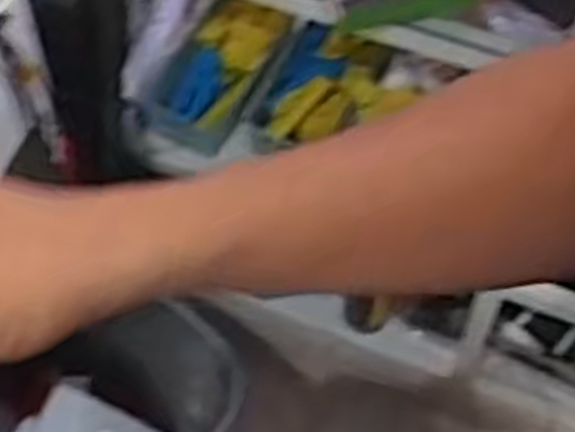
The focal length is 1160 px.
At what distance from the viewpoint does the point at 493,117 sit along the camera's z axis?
1.537ft

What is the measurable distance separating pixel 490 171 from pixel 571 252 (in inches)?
2.35

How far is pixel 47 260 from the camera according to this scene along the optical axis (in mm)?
385

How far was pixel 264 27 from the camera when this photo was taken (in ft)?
4.637

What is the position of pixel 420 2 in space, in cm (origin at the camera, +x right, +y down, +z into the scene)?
(12.4, -20.2, 110.3)

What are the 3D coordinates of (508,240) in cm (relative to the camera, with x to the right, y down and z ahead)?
(8.8, 0.9, 47.6)

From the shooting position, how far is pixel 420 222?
1.502ft

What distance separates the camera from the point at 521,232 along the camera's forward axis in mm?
474

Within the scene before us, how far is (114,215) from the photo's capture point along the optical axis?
41.1 cm

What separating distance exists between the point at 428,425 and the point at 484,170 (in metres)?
1.115

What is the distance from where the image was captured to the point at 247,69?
4.695ft

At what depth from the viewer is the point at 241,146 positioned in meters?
1.342

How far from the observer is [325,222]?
442 millimetres

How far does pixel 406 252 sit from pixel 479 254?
0.032 metres

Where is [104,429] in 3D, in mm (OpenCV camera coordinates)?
(-213, 250, 1344)
